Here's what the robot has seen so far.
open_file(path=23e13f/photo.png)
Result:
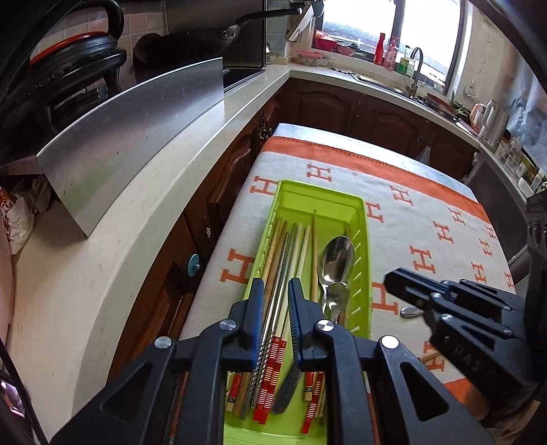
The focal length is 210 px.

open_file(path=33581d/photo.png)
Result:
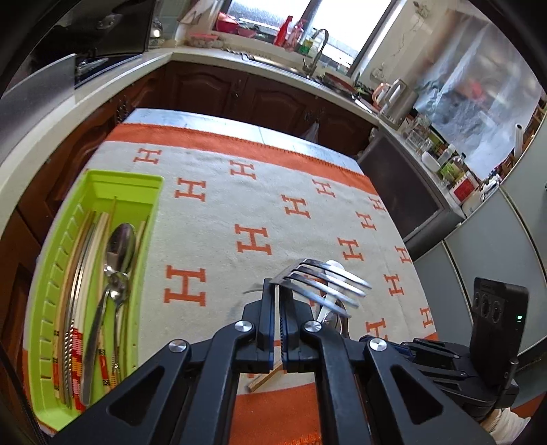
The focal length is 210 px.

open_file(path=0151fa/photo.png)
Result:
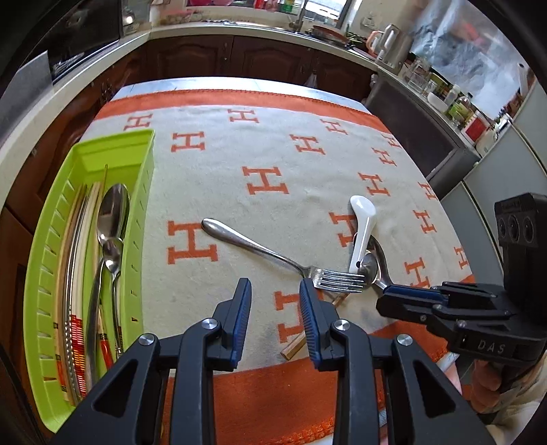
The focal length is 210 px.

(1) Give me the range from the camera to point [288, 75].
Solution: 76.9 cm
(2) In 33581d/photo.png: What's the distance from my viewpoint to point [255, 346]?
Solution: 7.4 cm
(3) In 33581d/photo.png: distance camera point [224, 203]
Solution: 29.9 cm
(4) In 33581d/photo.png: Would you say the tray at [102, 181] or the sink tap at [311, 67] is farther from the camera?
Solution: the sink tap
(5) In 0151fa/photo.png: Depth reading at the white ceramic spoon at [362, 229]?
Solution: 21.5 cm
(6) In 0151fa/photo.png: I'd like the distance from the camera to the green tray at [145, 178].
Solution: 17.2 cm
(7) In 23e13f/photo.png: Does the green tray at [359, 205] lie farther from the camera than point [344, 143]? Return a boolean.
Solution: false
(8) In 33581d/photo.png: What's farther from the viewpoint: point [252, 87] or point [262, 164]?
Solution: point [252, 87]
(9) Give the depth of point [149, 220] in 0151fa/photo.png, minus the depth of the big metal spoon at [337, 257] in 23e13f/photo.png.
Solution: -4.3 cm
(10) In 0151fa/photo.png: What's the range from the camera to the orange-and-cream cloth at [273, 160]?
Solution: 26.0 cm
